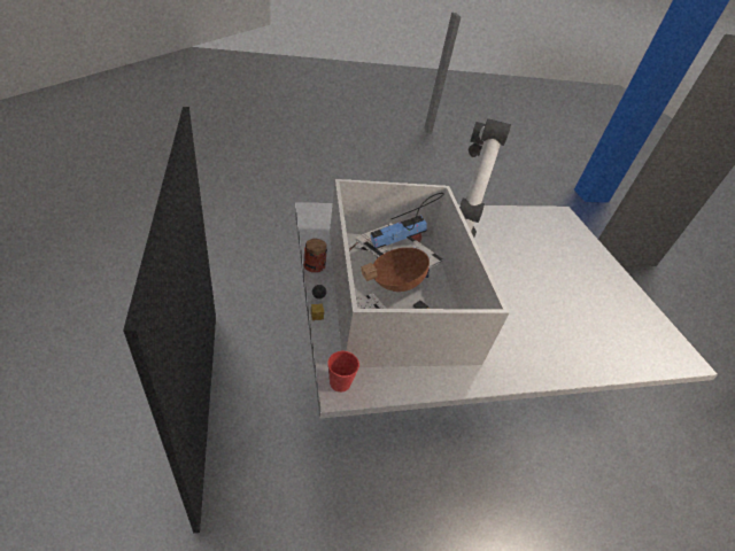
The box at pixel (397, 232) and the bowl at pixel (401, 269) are 0.13 m apart.
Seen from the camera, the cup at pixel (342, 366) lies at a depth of 1.16 m.
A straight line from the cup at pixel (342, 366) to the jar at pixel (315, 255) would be 0.40 m long.
